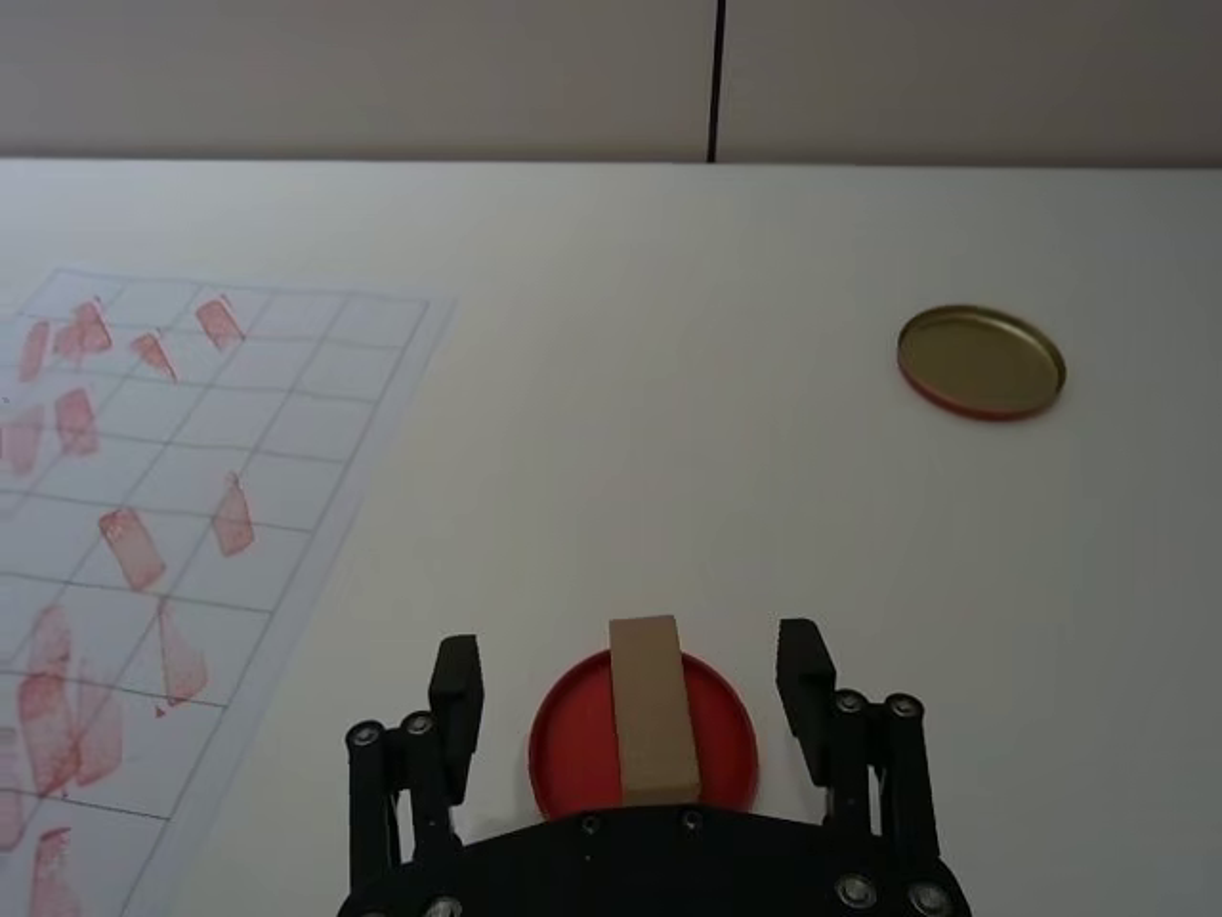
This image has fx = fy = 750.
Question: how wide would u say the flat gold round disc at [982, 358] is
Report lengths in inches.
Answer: 2.7 inches

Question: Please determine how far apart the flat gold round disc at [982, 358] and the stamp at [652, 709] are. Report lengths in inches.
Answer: 8.7 inches

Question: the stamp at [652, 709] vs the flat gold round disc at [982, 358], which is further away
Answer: The flat gold round disc

